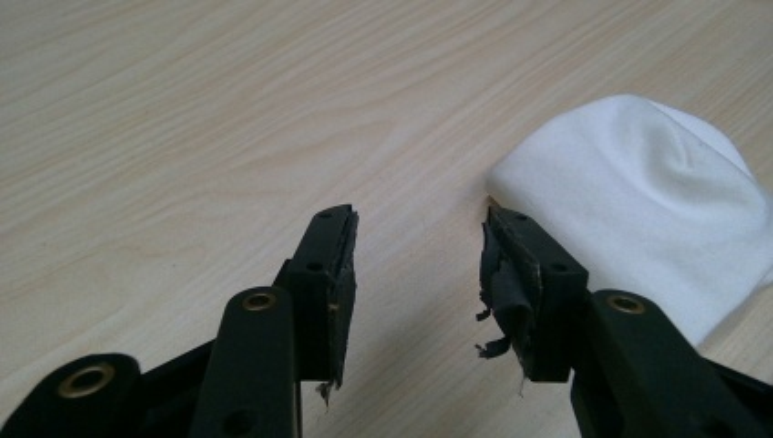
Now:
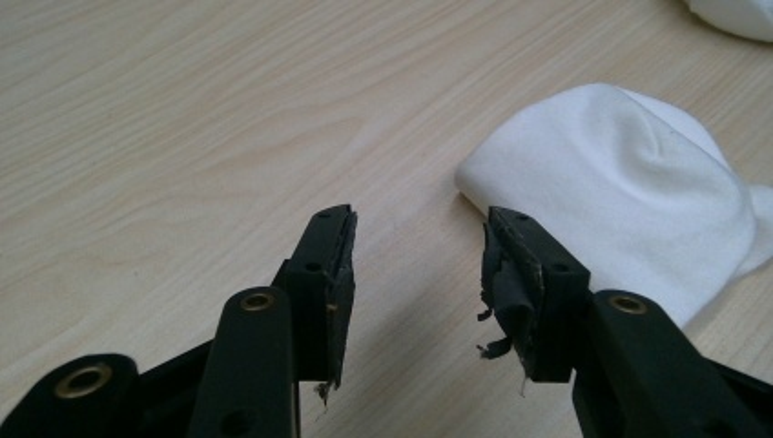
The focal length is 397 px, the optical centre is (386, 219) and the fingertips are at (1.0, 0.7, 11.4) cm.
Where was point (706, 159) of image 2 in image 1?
[734, 171]
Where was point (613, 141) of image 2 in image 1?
[642, 151]
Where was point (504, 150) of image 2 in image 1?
[535, 157]
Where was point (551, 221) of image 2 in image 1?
[581, 227]
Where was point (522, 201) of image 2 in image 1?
[553, 207]
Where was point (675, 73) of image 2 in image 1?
[699, 87]
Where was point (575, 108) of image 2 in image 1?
[604, 118]
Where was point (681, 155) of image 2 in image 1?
[709, 166]
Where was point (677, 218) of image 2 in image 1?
[705, 227]
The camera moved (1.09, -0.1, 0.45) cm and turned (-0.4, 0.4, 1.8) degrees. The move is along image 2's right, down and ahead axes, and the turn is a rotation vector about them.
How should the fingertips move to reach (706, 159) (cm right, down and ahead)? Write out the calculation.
Same point in image 1: (734, 171)
Lens distortion: small
With the camera's turn undone = (734, 171) rotated by (0.4, -0.4, -1.8) degrees = (728, 158)
Shift in x = 728 - 706 = 22 px
Pixels from centre = 728 - 386 = 342 px
Depth = (focal length · move right - pixels from centre · move ahead) / shift = (397 · 1.09 - 342 · 0.45) / 22 = (432.73 - 153.9) / 22 = 278.83 / 22 = 12.7 cm
Right of the camera = (x - centre x) · depth / focal length = (706 - 386) · 12.7 / 397 = 10.2 cm
Down from the camera = (y - centre y) · depth / focal length = (159 - 219) · 12.7 / 397 = -1.9 cm
From the fingertips = (right, down, depth) - fingertips = (10.2, -1.9, 12.7) - (1.0, 0.7, 11.4) = (9.2, -2.6, 1.3) cm
Would the fingertips close on that exact spot? no
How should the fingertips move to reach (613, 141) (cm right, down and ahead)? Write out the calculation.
Same point in image 1: (642, 151)
Lens distortion: small
With the camera's turn undone = (642, 151) rotated by (0.4, -0.4, -1.8) degrees = (636, 141)
Shift in x = 636 - 613 = 23 px
Pixels from centre = 636 - 386 = 250 px
Depth = (focal length · move right - pixels from centre · move ahead) / shift = (397 · 1.09 - 250 · 0.45) / 23 = (432.73 - 112.5) / 23 = 320.23 / 23 = 13.9 cm
Right of the camera = (x - centre x) · depth / focal length = (613 - 386) · 13.9 / 397 = 7.9 cm
Down from the camera = (y - centre y) · depth / focal length = (141 - 219) · 13.9 / 397 = -2.7 cm
From the fingertips = (right, down, depth) - fingertips = (7.9, -2.7, 13.9) - (1.0, 0.7, 11.4) = (6.9, -3.4, 2.5) cm
Would the fingertips close on that exact spot? no
